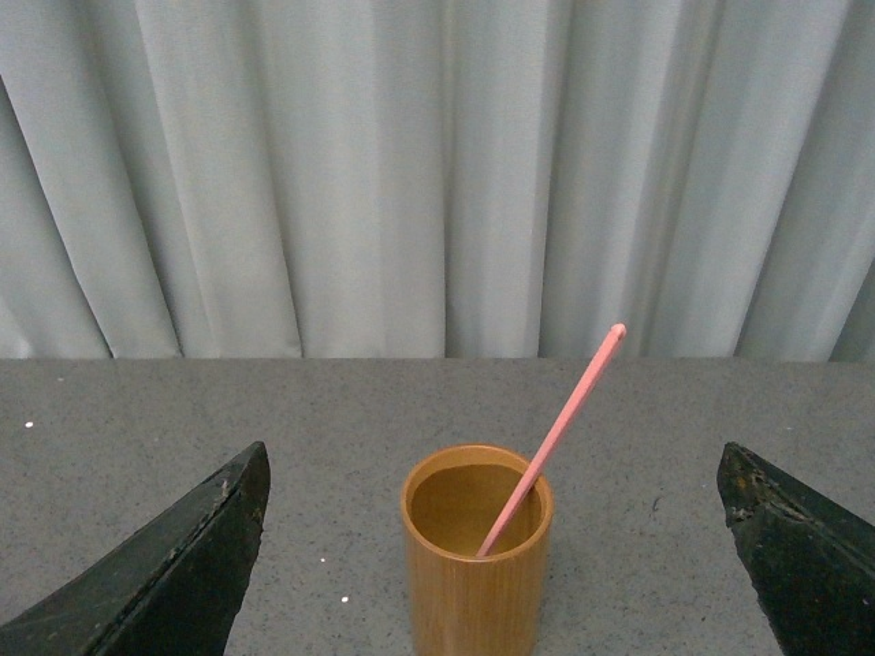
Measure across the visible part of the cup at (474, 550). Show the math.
Real size ≈ 7.3 cm
Opposite edges: (406, 550), (547, 550)
Apparent size = 547 − 406 = 141 px
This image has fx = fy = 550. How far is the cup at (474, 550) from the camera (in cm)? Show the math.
Depth = focal length × real size / apparent size = 550 × 7.3 / 141 = 28.5 cm
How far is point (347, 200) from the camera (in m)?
0.552
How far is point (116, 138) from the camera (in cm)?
52.9
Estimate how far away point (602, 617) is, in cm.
36.4
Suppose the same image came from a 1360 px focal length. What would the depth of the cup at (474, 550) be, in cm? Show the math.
Depth = focal length × real size / apparent size = 1360 × 7.3 / 141 = 70.4 cm
